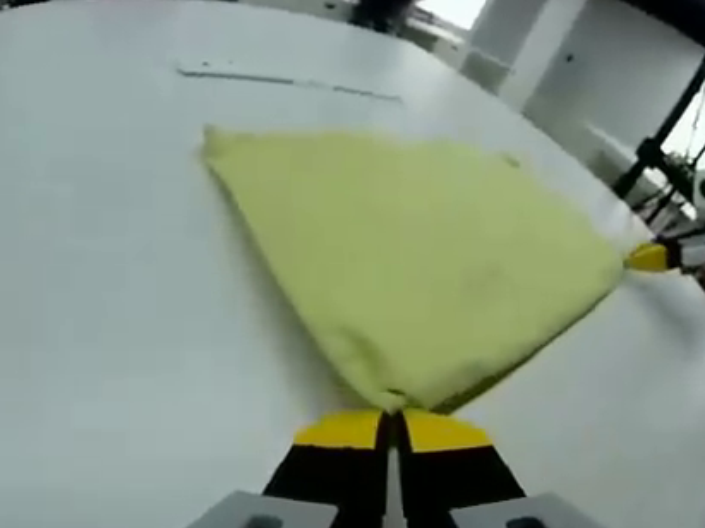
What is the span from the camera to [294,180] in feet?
0.711

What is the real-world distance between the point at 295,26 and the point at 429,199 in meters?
0.603

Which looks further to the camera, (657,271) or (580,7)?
(580,7)

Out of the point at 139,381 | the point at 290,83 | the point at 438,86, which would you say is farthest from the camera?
the point at 438,86

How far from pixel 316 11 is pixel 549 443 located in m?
2.499

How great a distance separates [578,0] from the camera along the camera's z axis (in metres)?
2.987

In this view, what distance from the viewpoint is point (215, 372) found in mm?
124

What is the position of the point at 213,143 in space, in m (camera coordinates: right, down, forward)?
(-0.092, -0.078, 0.217)

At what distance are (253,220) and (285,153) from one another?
0.080m

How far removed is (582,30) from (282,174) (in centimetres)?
540.5

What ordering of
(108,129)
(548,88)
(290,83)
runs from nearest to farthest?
(108,129)
(290,83)
(548,88)

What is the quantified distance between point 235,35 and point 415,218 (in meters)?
0.446

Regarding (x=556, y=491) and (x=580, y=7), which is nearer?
(x=556, y=491)

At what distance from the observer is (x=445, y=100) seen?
0.537m

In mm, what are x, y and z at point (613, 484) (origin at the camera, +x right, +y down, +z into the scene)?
(135, 121, 130)

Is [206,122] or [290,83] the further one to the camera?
[290,83]

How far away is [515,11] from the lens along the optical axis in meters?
3.318

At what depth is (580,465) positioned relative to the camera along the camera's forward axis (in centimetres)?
13.6

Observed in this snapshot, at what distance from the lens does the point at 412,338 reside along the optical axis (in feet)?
0.497

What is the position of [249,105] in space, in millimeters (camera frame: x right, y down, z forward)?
(-93, -137, 288)

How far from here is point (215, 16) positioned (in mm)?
529

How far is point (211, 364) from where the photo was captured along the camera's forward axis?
126mm

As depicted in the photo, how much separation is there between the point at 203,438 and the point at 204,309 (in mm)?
54
